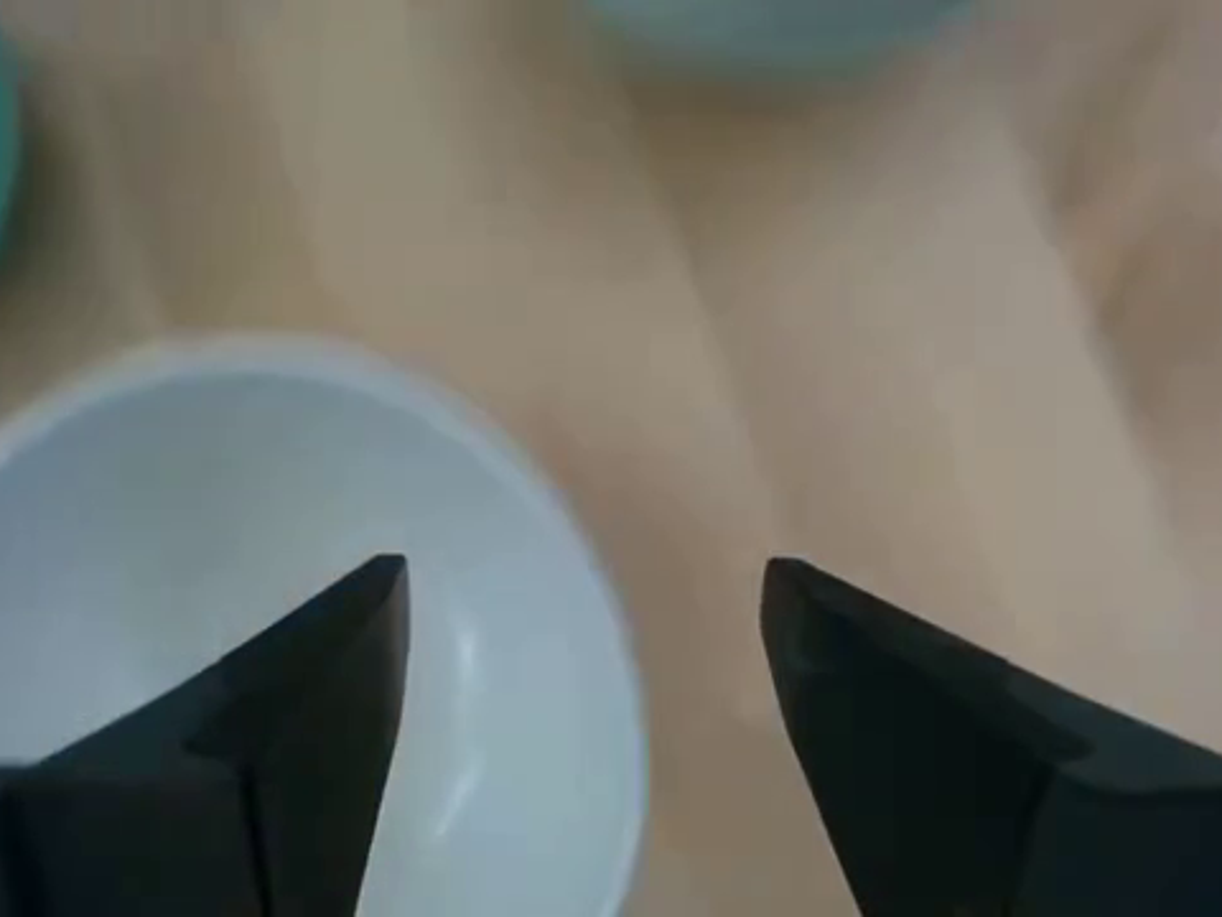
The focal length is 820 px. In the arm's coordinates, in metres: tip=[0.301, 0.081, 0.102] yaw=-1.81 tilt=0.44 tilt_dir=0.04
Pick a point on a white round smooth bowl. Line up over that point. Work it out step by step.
White round smooth bowl: pixel (179, 497)
Spot straight below the gripper: (616, 552)
Error right in the picture ≈ -0.115 m
Error up in the picture ≈ 0.013 m
Picture right, in the arm's axes = (cos(yaw), sin(yaw)) = (cos(-1.81), sin(-1.81)) = (-0.237, -0.972)
Picture up, in the arm's axes = (-sin(yaw), cos(yaw)) = (0.972, -0.237)
Move = error right × picture right + error up × picture up = -0.115 × (-0.237, -0.972) + 0.013 × (0.972, -0.237) = (0.040, 0.109) m
Target = tip + move = (0.301, 0.081) + (0.040, 0.109) = (0.341, 0.190) m
Length of the move = √(0.040² + 0.109²) = 0.116 m
Lined up before the move (within 0.02 m)? 0.116 ≥ 0.02, so no
